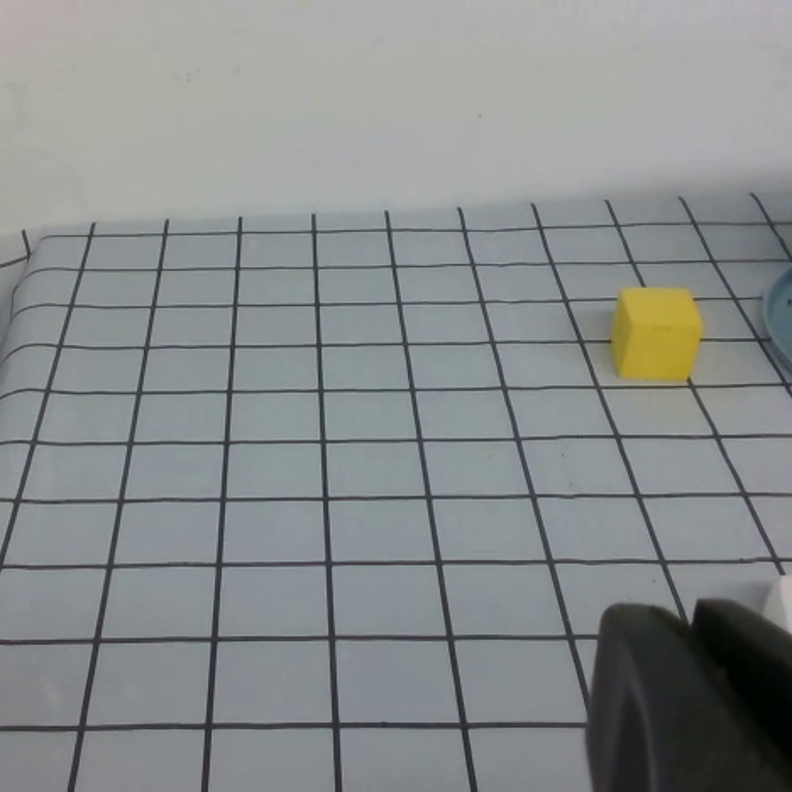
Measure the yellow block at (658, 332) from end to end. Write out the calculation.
Actual size ~ 5.3 cm
Edges: (658, 288), (658, 379)
Size in pixels = 379 - 288 = 91 px
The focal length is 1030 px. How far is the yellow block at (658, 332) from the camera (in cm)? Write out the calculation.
Depth = focal length * actual size / size in pixels = 1030 * 5.3 / 91 = 60.0 cm
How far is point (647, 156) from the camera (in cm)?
75.3
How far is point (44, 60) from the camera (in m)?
0.686
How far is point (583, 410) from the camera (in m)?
0.585
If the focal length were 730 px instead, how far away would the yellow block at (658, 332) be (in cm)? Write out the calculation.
Depth = focal length * actual size / size in pixels = 730 * 5.3 / 91 = 42.5 cm
